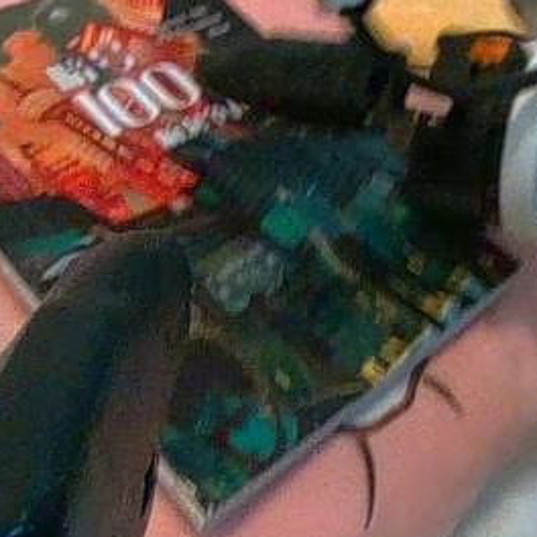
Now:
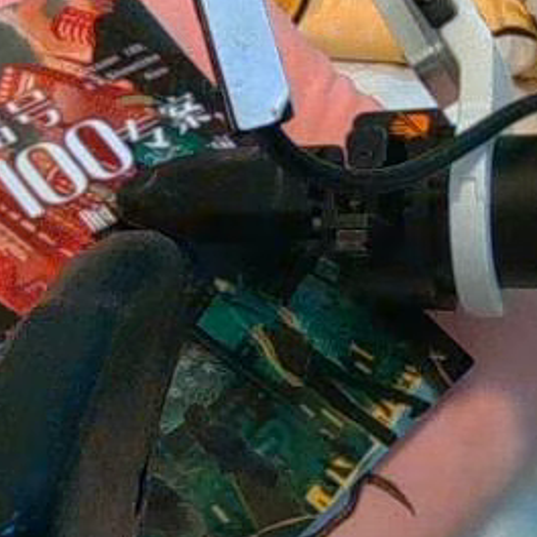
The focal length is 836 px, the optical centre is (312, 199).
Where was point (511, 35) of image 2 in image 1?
out of view
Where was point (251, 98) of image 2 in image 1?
moved
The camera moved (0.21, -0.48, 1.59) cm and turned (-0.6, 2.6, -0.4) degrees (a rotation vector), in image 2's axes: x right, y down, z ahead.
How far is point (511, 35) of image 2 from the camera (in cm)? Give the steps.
Same point in image 1: out of view, so can't triangulate
Depth ≈ 57.6 cm
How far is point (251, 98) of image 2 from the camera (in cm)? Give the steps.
Same point in image 1: it moved, so can't triangulate
Depth ≈ 17.9 cm
